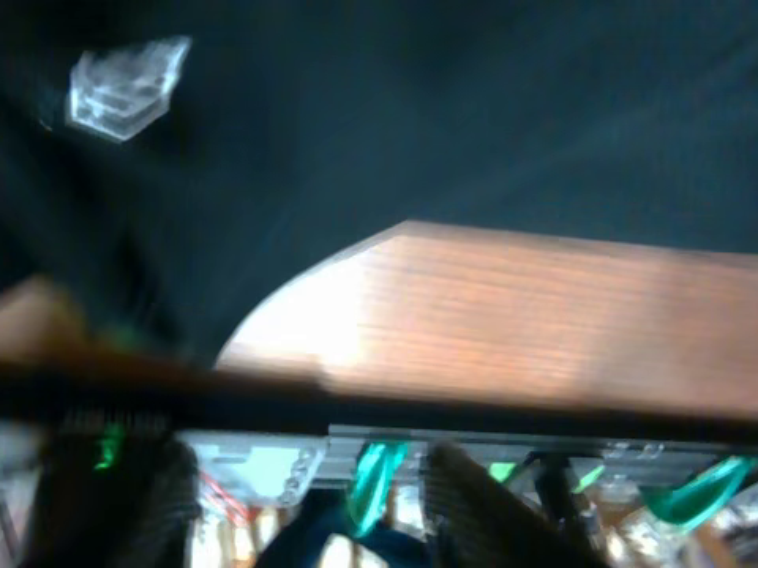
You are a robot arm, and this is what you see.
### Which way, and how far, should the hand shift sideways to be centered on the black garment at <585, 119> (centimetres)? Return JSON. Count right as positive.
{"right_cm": 8.5}

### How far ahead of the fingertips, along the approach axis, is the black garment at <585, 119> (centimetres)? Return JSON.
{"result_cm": 9.3}

